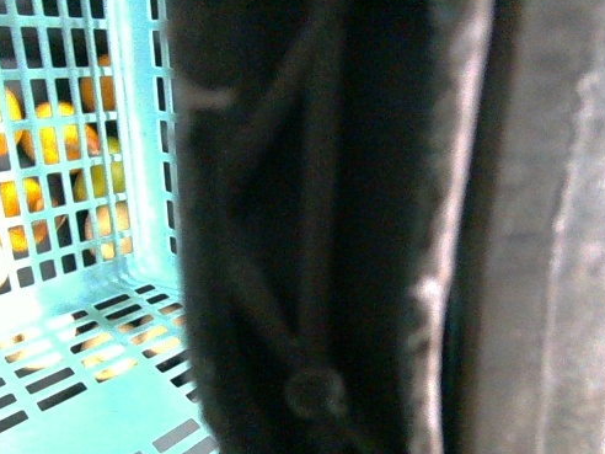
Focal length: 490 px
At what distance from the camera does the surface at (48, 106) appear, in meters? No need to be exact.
0.29 meters

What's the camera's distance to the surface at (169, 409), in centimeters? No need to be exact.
25 centimeters

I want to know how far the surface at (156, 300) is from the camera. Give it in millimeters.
338 millimeters

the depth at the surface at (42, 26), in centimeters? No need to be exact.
28 centimeters

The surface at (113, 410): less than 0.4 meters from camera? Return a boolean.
true

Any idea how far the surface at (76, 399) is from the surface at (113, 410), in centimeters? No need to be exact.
2 centimeters

